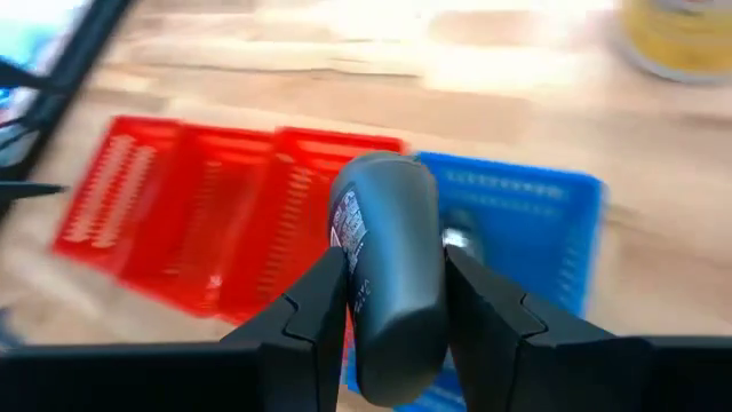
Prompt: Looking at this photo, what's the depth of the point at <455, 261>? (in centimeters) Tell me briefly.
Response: Depth: 9.7 cm.

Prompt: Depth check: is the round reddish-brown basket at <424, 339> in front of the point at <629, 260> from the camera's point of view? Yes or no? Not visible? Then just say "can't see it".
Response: can't see it

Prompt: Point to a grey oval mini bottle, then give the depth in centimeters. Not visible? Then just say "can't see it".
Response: <383, 285>, 8.5 cm

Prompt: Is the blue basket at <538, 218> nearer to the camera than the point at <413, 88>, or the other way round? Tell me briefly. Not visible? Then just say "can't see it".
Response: the blue basket at <538, 218>

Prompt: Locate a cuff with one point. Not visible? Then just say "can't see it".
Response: can't see it

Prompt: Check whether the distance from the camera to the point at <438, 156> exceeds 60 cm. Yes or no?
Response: No.

